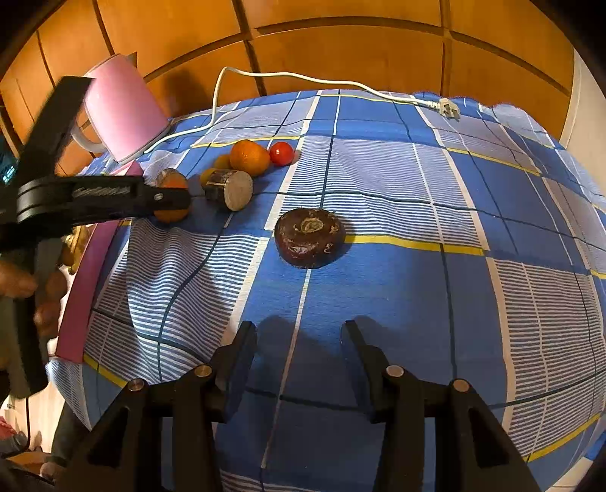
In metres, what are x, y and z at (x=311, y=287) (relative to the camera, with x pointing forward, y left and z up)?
(0.142, -0.008, -0.014)

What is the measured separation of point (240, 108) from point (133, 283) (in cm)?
38.1

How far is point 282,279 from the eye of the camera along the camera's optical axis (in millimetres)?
148

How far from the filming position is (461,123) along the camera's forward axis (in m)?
0.25

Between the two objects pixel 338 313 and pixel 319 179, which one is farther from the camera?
pixel 319 179

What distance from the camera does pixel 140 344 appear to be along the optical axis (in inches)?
4.41

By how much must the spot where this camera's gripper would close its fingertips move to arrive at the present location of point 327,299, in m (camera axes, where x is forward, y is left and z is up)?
(0.007, -0.016, 0.016)

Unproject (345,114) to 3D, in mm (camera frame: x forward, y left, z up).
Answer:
(274, -67, 212)

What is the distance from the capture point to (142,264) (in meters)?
0.15

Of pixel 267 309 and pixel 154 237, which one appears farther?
pixel 154 237

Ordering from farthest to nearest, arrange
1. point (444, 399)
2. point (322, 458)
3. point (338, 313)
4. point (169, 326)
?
point (338, 313), point (169, 326), point (322, 458), point (444, 399)

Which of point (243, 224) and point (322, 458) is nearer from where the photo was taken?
point (322, 458)

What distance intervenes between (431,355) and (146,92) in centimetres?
56.5

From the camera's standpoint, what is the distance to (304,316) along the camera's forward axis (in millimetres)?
131

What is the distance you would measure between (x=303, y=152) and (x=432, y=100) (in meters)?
0.31

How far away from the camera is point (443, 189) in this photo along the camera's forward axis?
17.5 centimetres

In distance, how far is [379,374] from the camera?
7.4cm

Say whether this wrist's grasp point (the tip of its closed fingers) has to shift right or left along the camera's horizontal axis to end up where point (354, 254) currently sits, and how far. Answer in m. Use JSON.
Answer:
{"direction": "right", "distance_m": 0.036}

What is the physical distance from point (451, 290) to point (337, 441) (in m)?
0.11

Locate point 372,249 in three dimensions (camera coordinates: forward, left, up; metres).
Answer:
(0.151, -0.050, 0.010)

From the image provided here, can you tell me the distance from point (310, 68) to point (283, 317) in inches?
18.35

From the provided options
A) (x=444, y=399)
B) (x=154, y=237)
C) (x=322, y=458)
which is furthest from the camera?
(x=154, y=237)

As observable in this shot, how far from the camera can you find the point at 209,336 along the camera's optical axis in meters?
0.12

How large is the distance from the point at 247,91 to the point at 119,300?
47.9 cm

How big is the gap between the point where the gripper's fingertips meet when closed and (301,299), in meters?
0.02

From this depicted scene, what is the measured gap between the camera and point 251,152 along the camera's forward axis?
0.20m

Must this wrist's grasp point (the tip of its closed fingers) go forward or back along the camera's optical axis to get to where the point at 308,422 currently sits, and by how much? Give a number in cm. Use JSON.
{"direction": "back", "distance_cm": 3.3}
